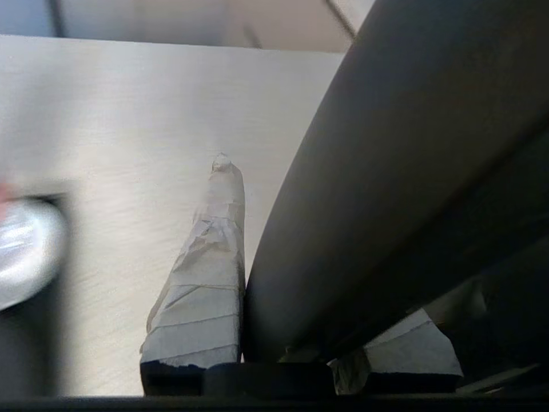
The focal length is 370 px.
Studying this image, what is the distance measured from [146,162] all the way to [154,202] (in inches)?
1.87

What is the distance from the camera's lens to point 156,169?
0.34 metres

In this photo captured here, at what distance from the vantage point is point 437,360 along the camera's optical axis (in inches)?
3.01

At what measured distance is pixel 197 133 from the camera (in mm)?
382

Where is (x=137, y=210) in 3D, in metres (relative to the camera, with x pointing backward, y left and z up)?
(-0.309, 0.118, -0.004)

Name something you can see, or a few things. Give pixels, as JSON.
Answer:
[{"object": "dark grey kettle", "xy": [421, 172]}]

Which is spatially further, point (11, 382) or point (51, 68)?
point (51, 68)

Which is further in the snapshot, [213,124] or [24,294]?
[213,124]

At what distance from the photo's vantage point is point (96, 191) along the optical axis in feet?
1.01

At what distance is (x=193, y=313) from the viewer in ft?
0.25

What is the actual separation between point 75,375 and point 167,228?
0.13 m

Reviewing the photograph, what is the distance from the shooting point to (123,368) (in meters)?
0.24

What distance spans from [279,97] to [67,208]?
280 millimetres

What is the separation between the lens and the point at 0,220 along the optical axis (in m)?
0.25

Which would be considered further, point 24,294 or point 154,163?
point 154,163

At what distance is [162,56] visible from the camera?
0.44 metres

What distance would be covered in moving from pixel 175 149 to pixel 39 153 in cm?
12.2

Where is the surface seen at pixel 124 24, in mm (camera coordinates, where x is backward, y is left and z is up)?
(-1304, 549, 664)
